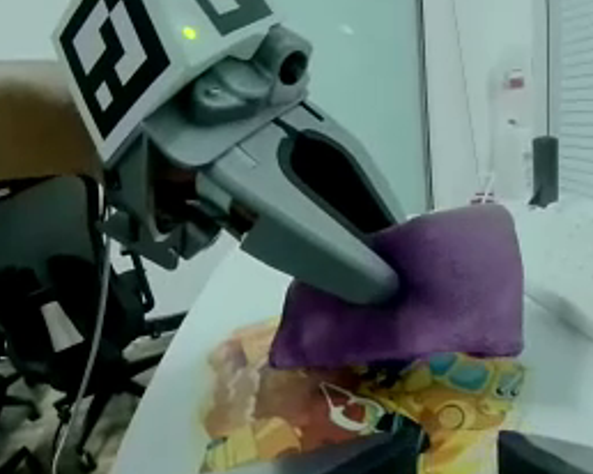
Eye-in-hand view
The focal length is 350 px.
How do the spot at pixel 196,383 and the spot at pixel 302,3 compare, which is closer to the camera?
spot at pixel 196,383
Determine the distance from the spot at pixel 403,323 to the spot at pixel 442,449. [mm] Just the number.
66
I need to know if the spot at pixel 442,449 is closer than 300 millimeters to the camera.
yep
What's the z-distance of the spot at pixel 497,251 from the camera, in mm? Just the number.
139
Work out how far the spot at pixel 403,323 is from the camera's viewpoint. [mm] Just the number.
156
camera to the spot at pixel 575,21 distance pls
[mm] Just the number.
427
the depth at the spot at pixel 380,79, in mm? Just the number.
1436
